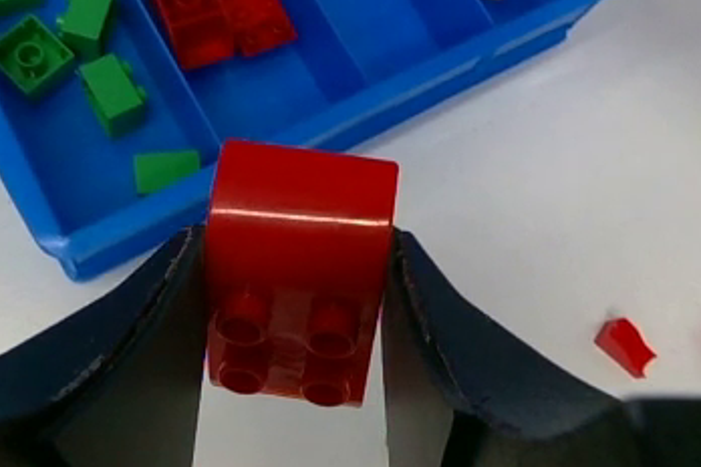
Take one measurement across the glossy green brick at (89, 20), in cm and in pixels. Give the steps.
True size: about 2.5 cm
Opposite edges: (64, 11), (109, 28)
Size in pixels = sqrt((109 - 64)^2 + (28 - 11)^2) = 48 px
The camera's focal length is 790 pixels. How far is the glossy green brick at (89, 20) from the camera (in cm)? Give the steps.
Distance from the camera = focal length * true size / size in pixels = 790 * 2.5 / 48 = 41.1 cm
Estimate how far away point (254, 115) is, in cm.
44.0
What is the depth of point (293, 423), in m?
0.395
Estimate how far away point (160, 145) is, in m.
0.420
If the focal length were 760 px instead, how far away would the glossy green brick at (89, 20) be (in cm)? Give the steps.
Distance from the camera = focal length * true size / size in pixels = 760 * 2.5 / 48 = 39.6 cm
